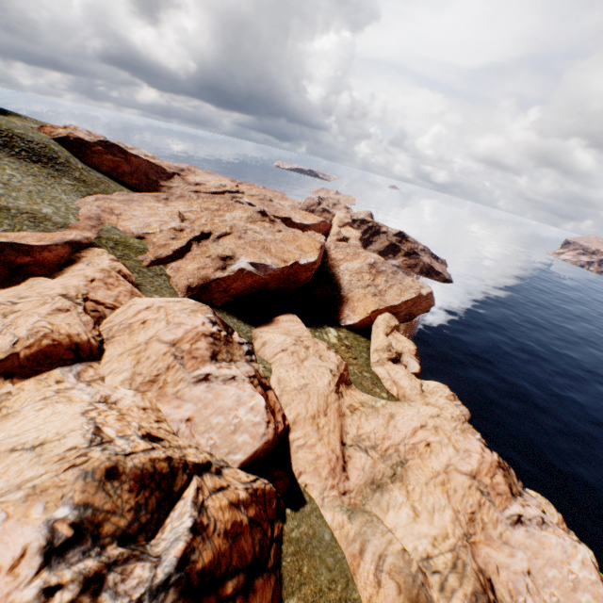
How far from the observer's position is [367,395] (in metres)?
33.5

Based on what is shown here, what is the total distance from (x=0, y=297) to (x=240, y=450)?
22.5 meters

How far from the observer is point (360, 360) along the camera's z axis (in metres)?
44.1

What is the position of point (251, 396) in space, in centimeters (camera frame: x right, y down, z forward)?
(-352, 661, 2103)

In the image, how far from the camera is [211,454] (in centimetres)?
1862

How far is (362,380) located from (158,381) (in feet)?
84.2

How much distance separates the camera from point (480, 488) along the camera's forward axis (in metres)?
23.3

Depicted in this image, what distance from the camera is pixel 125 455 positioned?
1241 centimetres

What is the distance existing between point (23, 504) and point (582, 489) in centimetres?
5290

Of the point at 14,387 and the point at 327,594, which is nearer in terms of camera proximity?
the point at 327,594

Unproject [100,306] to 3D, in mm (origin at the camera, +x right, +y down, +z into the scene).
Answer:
(-17305, 446, 25938)

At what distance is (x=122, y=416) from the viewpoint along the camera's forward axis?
15203mm

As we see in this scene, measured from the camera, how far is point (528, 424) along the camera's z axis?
4416 centimetres

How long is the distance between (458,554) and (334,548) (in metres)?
8.29

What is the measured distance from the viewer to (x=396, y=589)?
16.9 m

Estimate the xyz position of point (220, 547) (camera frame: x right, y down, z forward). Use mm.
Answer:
(-3273, 10011, 12250)

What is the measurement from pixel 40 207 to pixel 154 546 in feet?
140

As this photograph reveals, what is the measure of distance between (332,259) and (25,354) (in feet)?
193

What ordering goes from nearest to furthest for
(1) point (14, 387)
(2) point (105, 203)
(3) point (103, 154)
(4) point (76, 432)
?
1. (4) point (76, 432)
2. (1) point (14, 387)
3. (2) point (105, 203)
4. (3) point (103, 154)

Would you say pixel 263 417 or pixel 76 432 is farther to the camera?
pixel 263 417

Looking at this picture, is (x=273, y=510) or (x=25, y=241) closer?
(x=273, y=510)

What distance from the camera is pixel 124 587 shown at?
9.34 m

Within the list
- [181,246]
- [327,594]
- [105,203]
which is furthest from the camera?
[105,203]
